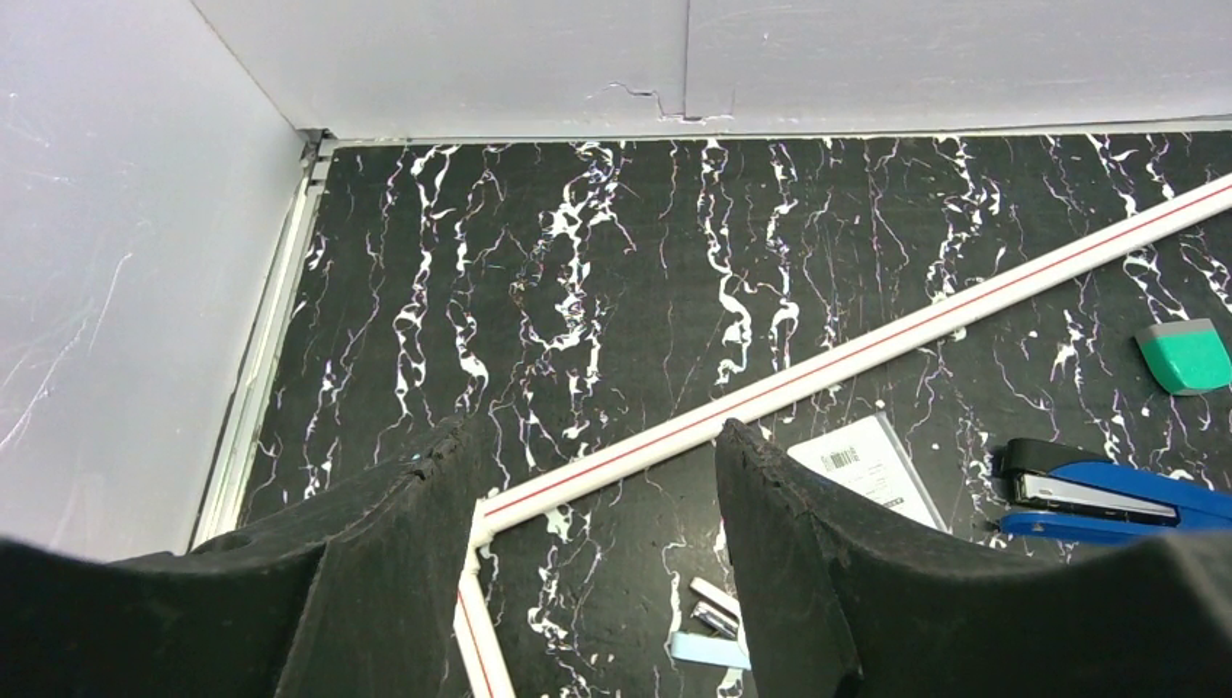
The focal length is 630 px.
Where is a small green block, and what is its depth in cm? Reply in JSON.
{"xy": [1184, 355], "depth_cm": 44.8}
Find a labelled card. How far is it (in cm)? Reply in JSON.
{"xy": [872, 464], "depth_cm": 45.7}
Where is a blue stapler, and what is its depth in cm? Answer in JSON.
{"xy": [1117, 490], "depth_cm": 41.5}
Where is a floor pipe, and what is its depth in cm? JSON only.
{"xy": [872, 348], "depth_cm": 47.5}
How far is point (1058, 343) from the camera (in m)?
0.482
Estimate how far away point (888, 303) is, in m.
0.507
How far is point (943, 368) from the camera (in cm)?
48.4
